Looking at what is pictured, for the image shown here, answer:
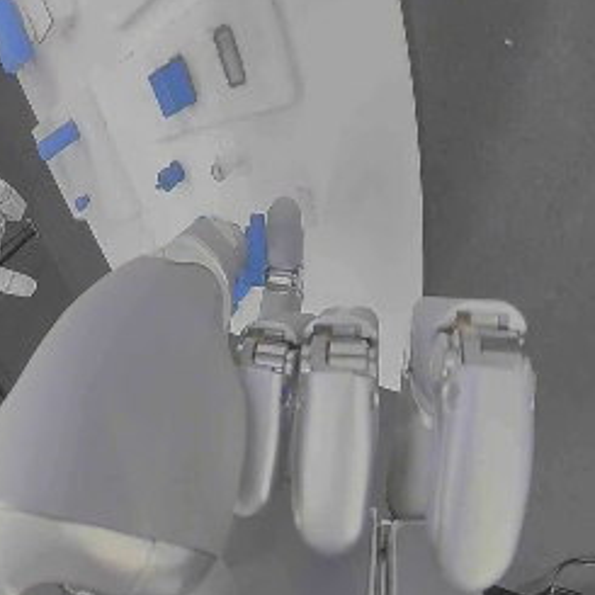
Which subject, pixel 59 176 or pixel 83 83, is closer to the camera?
pixel 83 83

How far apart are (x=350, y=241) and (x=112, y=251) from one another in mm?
313

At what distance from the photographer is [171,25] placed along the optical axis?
0.455 ft

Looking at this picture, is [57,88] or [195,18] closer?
[195,18]

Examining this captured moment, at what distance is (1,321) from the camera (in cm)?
77.6

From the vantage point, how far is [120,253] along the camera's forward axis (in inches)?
13.82

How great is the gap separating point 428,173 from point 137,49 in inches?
6.65

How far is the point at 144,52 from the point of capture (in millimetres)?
156

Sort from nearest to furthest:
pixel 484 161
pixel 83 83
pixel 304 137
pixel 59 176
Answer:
pixel 484 161 < pixel 304 137 < pixel 83 83 < pixel 59 176

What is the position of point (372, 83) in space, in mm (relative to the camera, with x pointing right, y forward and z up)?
(35, 127, 69)

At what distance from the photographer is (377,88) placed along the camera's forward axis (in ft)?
0.418

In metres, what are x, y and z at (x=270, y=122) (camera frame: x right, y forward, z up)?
(-0.011, 0.160, 0.071)

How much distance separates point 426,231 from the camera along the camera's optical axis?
16.2 cm

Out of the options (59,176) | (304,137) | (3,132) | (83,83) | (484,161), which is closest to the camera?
(484,161)

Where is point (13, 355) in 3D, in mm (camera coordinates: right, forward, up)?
(-935, 819, -176)

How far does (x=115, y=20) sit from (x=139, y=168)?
0.105 meters

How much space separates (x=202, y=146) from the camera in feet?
0.628

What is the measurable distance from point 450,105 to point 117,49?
197 millimetres

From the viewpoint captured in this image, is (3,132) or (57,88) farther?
(3,132)

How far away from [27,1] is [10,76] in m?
0.198

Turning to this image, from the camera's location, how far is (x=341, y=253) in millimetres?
189

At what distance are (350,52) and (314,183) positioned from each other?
5.9cm

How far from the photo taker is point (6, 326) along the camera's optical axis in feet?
2.597
